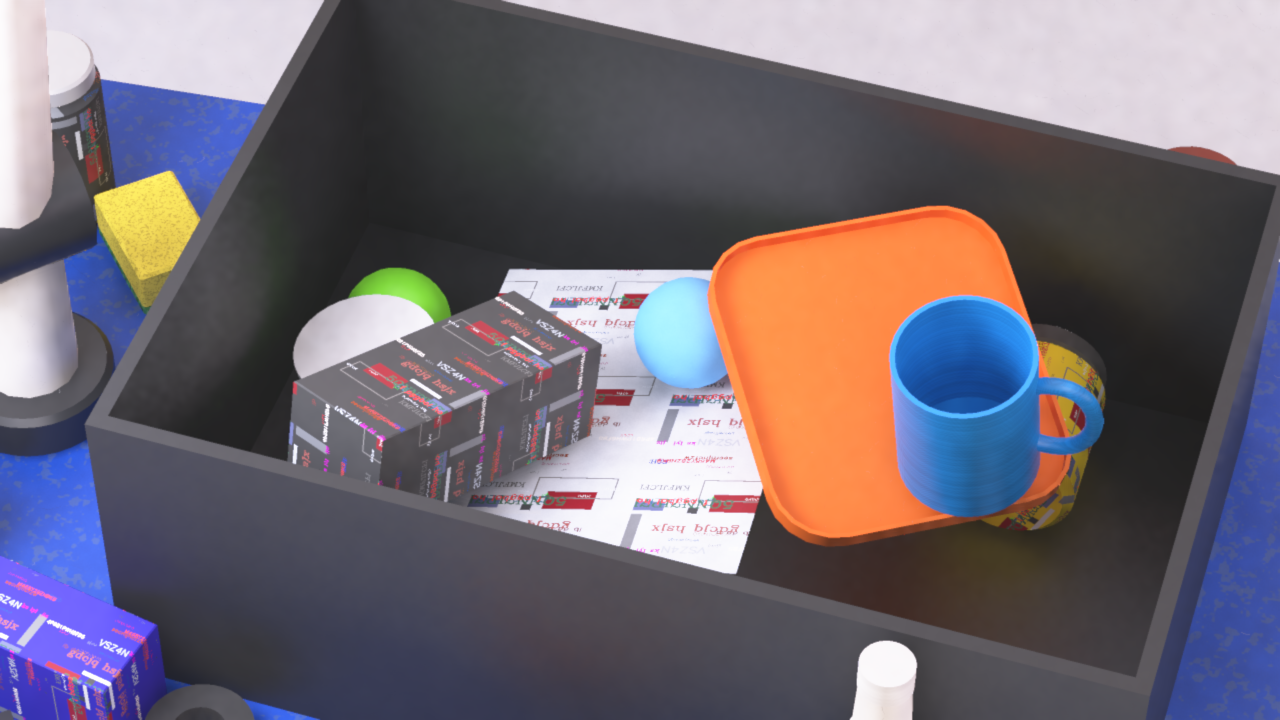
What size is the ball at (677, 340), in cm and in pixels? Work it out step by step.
True size ≈ 6.4 cm
Opposite edges: (666, 282), (687, 387)
Size in the image = √((687 − 666)² + (387 − 282)²) = 107 px
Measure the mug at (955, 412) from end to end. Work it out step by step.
True size ≈ 10.1 cm
Opposite edges: (897, 456), (1037, 352)
Size in the image = √((1037 − 897)² + (456 − 352)²) = 174 px
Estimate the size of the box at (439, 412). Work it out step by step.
True size ≈ 18.9 cm
Opposite edges: (310, 466), (601, 345)
Size in the image = √((601 − 310)² + (466 − 345)²) = 315 px
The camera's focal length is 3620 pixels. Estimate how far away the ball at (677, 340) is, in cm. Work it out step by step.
Depth = focal length × true size / size in the image = 3620 × 6.4 / 107 = 216.5 cm
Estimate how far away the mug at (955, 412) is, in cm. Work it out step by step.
Depth = focal length × true size / size in the image = 3620 × 10.1 / 174 = 210.1 cm
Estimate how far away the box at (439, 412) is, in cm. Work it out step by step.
Depth = focal length × true size / size in the image = 3620 × 18.9 / 315 = 217.2 cm
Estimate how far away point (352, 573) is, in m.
2.022
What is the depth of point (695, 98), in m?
2.230
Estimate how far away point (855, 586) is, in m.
2.204
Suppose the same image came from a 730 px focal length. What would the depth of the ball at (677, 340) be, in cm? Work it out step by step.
Depth = focal length × true size / size in the image = 730 × 6.4 / 107 = 43.7 cm
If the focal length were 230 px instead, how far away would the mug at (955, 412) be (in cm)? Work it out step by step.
Depth = focal length × true size / size in the image = 230 × 10.1 / 174 = 13.4 cm
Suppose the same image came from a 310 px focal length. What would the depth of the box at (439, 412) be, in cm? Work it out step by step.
Depth = focal length × true size / size in the image = 310 × 18.9 / 315 = 18.6 cm
